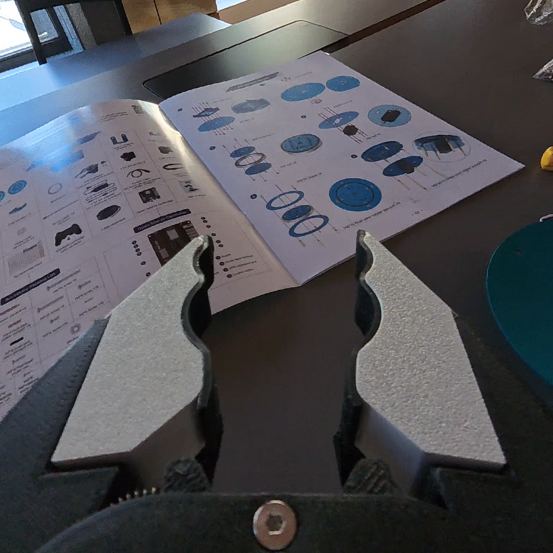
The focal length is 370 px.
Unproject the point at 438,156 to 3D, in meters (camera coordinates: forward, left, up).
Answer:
(0.299, -0.135, 0.100)

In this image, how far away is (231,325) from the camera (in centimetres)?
21.8

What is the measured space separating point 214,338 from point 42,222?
168 mm

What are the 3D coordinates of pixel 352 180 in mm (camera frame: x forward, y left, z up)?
(290, -61, 77)

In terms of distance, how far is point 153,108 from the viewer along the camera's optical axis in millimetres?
377

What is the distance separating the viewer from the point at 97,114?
0.349 metres

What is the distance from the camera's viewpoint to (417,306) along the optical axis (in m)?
0.094

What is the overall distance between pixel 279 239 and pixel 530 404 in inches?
7.81

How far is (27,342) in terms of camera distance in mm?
217

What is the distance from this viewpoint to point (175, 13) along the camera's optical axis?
2.584m

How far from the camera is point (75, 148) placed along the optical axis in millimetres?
320

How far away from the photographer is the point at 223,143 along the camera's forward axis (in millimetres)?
333

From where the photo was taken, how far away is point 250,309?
22.4 cm

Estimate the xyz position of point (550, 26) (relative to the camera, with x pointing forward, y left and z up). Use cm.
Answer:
(43.4, -33.6, 30.7)
